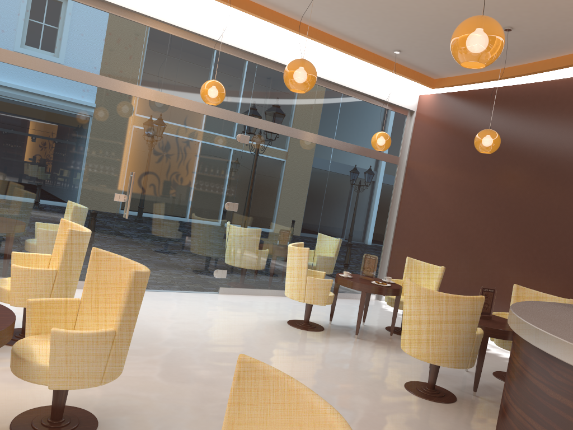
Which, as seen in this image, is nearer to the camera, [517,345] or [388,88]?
[517,345]

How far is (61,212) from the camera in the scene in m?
5.99

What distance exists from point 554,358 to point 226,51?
573cm

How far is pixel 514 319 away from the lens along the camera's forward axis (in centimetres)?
299

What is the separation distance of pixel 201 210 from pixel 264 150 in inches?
52.9

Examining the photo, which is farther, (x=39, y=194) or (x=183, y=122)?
(x=183, y=122)

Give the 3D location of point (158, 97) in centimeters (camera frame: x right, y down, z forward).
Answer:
(-166, -153, 645)

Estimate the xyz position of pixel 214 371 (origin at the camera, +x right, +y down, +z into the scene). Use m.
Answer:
(-0.61, 1.33, 4.22)

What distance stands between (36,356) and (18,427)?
469mm

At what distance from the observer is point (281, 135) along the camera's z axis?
756 centimetres

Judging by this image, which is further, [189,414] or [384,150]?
[384,150]

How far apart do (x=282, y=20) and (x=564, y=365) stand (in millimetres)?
5631

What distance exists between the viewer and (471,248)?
7.67m

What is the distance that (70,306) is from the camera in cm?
320

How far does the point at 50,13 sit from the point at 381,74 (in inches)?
200

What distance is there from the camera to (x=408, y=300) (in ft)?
14.8

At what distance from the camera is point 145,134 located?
21.1 ft

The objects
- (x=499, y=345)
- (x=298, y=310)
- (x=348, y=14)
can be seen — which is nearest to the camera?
(x=499, y=345)

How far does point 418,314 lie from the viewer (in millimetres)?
4395

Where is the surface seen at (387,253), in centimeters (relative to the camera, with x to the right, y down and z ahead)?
(185, 70, 909)

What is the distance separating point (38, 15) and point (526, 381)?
19.5 feet

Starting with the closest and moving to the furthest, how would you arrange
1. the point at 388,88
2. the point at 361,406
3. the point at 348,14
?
the point at 361,406, the point at 348,14, the point at 388,88

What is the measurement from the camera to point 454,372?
5390 millimetres
